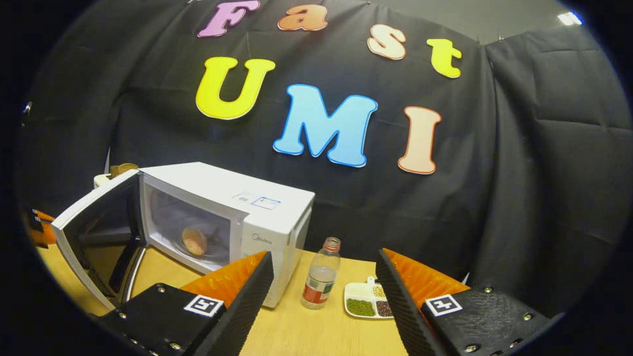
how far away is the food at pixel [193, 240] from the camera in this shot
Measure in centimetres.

~42.9 cm

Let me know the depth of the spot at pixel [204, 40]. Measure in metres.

~0.717 m

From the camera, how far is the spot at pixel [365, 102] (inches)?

~29.1 in

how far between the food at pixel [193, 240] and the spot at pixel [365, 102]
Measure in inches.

~30.3 in

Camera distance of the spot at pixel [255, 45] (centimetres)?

~73.7 cm

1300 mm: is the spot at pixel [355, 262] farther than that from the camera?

no

